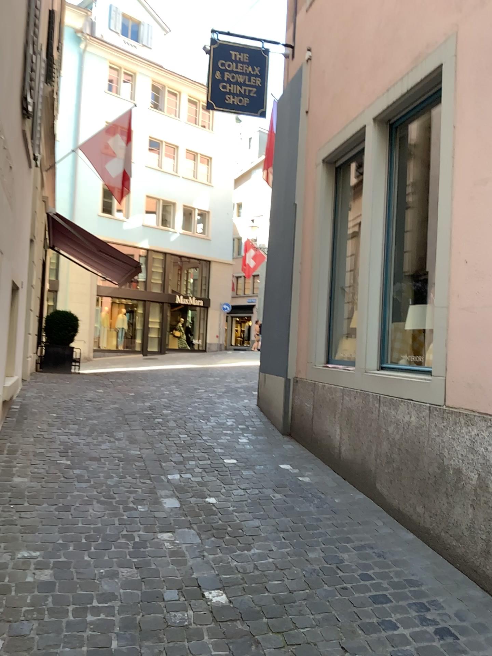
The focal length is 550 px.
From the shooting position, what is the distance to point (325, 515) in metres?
3.62

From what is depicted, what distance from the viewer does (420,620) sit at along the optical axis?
249 centimetres

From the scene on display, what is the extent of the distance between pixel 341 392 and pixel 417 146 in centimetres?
212

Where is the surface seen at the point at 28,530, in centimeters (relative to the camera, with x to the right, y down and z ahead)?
(-122, 114, 305)

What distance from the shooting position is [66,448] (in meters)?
4.55

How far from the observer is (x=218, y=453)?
4867 millimetres

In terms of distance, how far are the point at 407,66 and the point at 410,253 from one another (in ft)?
4.72

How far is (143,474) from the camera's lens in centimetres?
417

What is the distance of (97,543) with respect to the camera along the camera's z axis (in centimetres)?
298

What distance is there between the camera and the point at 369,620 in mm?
2480

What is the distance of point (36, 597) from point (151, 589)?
1.68 ft

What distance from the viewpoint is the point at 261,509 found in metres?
3.66

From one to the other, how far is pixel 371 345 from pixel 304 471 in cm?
117

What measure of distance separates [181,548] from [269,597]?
0.62 m

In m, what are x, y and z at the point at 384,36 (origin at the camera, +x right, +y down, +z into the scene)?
(1.08, -2.28, 4.30)

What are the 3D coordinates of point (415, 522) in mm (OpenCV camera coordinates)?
(1045, 1222, 3404)

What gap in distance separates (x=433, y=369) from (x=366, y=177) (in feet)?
5.83

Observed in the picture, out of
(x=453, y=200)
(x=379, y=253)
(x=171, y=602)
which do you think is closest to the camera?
(x=171, y=602)

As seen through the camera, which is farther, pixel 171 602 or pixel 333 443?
pixel 333 443

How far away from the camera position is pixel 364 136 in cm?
457

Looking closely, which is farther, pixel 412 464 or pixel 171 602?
pixel 412 464

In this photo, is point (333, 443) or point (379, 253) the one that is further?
point (333, 443)

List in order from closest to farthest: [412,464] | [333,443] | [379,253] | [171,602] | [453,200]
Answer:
1. [171,602]
2. [453,200]
3. [412,464]
4. [379,253]
5. [333,443]
